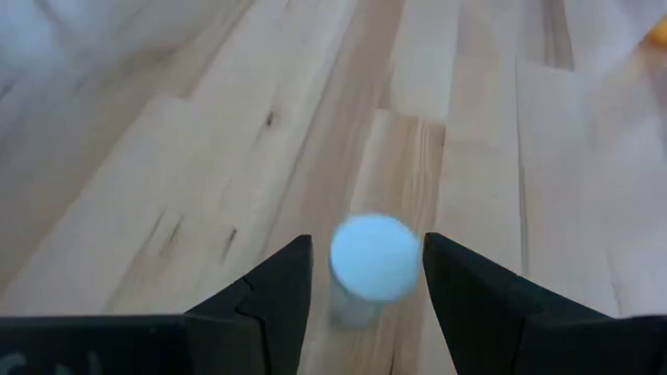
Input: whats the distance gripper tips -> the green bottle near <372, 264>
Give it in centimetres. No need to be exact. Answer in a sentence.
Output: Measured at the fingertips, my distance to the green bottle near <372, 264> is 2 cm.
